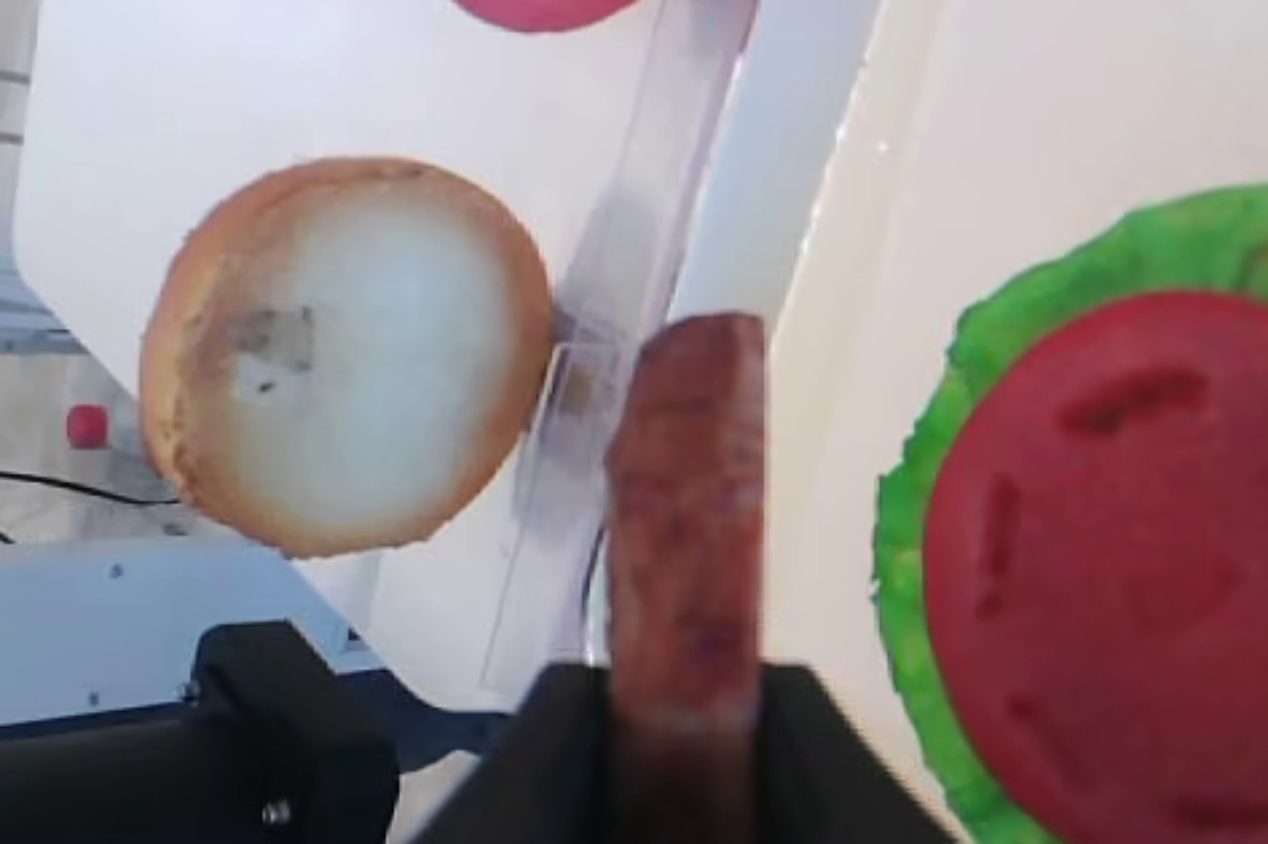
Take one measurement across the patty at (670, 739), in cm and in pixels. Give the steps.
Actual span ≈ 1.1 cm
Edges: (615, 737), (754, 743)
Span in the image = √((754 - 615)² + (743 - 737)²) = 139 px
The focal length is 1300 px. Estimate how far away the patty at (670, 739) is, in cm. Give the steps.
Distance = focal length × actual span / span in the image = 1300 × 1.1 / 139 = 10.3 cm
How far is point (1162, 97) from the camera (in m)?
0.217
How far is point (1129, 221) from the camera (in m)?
0.200
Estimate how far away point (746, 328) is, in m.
0.126
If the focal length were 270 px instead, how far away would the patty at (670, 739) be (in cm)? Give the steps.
Distance = focal length × actual span / span in the image = 270 × 1.1 / 139 = 2.1 cm
